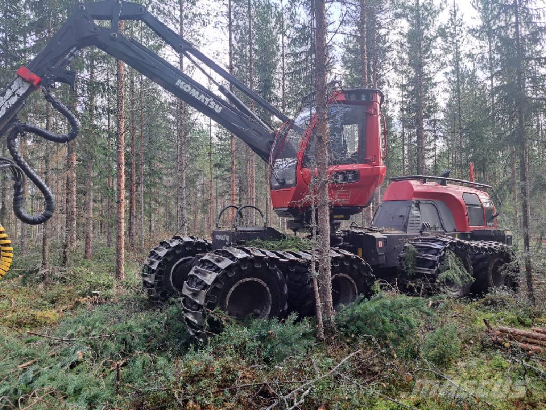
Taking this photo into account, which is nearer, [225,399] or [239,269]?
[225,399]

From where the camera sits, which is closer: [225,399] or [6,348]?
[225,399]

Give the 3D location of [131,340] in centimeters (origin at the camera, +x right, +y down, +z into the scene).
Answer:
(-195, 187, 466)

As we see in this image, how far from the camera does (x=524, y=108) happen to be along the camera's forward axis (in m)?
7.64

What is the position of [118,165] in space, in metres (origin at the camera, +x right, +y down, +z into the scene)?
(-4.87, -1.24, 10.66)

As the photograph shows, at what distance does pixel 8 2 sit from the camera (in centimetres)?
1338

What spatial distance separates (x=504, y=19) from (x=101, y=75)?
13.1 m

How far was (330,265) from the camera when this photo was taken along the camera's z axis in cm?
454

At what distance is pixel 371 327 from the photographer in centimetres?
446

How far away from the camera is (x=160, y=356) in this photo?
4281 mm

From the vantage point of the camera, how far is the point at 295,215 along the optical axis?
6.32 metres

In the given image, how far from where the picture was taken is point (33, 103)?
468 inches

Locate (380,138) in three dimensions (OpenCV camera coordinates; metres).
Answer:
(1.95, -1.21, 6.10)

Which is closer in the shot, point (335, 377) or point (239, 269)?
point (335, 377)

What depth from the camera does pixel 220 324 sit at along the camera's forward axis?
13.7ft

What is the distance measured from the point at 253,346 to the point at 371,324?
1644mm

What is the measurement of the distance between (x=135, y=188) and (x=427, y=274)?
16255mm

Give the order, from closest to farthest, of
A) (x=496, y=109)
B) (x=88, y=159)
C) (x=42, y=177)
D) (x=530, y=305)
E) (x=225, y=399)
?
1. (x=225, y=399)
2. (x=530, y=305)
3. (x=496, y=109)
4. (x=88, y=159)
5. (x=42, y=177)

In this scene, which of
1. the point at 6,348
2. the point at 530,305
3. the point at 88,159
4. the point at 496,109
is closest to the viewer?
the point at 6,348

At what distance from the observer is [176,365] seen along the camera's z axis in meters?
3.74

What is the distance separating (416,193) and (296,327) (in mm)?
4997

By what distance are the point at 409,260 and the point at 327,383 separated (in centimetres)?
374

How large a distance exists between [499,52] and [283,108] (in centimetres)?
1098
